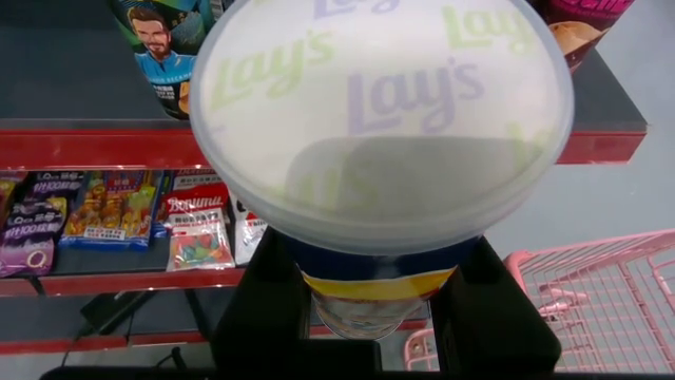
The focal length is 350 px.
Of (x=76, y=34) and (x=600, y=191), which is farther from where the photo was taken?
(x=600, y=191)

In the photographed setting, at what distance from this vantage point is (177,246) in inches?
26.97

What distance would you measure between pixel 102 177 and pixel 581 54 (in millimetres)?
815

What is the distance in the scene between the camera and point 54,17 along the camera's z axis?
402mm

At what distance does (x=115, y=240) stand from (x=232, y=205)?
0.735ft

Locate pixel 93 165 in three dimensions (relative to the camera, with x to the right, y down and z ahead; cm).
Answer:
(-23.1, -2.8, 33.4)

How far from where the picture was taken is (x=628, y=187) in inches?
58.51

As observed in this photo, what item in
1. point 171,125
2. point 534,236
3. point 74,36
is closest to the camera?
point 171,125

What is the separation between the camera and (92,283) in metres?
0.672

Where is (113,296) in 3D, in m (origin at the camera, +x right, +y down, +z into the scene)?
(-0.622, 0.285, 0.981)

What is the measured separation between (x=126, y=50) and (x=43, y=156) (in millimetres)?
140

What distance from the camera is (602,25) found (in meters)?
0.297

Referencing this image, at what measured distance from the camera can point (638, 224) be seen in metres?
1.411

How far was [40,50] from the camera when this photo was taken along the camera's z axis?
0.371 m

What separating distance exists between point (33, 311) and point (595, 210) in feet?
6.455

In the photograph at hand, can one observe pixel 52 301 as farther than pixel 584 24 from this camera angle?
Yes

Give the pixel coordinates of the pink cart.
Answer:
(622, 296)

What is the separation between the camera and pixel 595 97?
1.292 feet
